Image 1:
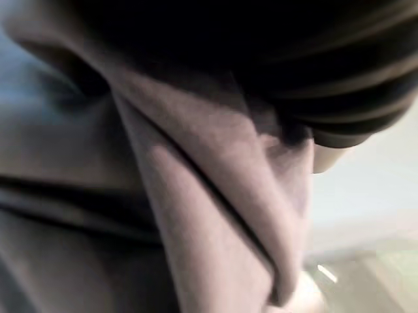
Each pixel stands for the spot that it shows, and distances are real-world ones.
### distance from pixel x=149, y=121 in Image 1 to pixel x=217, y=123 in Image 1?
2.1 cm

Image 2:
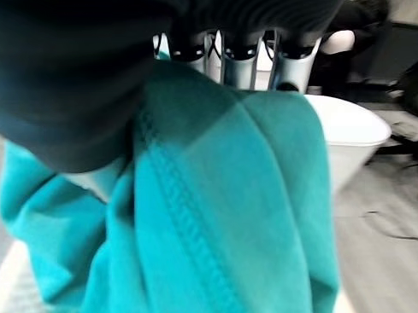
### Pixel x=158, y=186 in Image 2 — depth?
7.0 cm

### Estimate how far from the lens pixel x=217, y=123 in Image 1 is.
6.3 cm

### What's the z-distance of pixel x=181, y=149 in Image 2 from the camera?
7.1 cm

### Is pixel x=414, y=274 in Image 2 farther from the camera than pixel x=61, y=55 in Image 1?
yep

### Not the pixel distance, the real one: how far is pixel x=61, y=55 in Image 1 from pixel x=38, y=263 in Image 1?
7.9 cm

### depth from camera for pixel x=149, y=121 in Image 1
6.3 cm

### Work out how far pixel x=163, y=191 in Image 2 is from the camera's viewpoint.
7.0 cm

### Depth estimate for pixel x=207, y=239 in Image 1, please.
6.5 cm

